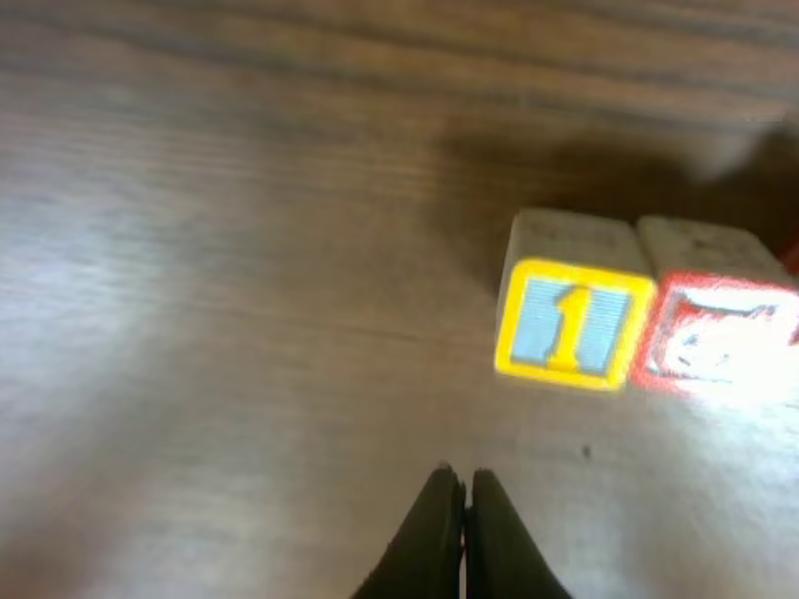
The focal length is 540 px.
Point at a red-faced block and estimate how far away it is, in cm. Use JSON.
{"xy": [729, 313], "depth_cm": 11.4}
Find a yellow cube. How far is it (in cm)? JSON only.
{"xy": [578, 282], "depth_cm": 11.4}
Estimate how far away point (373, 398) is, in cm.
17.6
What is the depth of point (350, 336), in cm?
16.5
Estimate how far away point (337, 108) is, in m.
0.132
